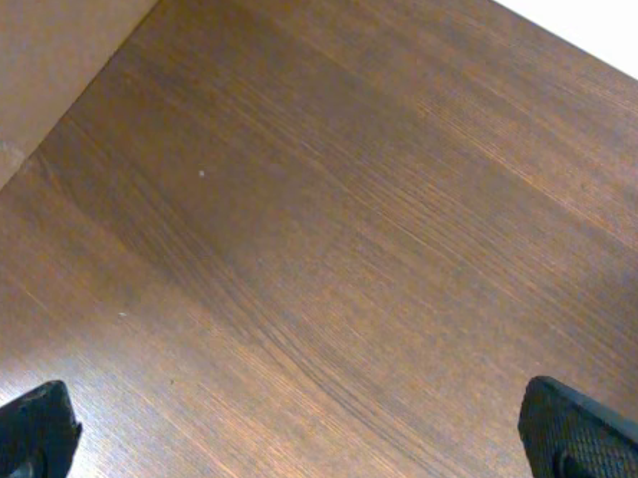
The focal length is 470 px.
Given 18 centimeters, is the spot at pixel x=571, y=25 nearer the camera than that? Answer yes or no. no
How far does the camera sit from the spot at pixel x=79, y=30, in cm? 44.8 centimeters
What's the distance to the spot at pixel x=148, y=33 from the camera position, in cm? 50.3 centimeters
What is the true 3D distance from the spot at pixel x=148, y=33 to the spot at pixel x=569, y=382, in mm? 542 millimeters
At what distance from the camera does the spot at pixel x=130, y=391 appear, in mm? 430 millimeters
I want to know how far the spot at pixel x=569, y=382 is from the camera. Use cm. 40.8 centimeters
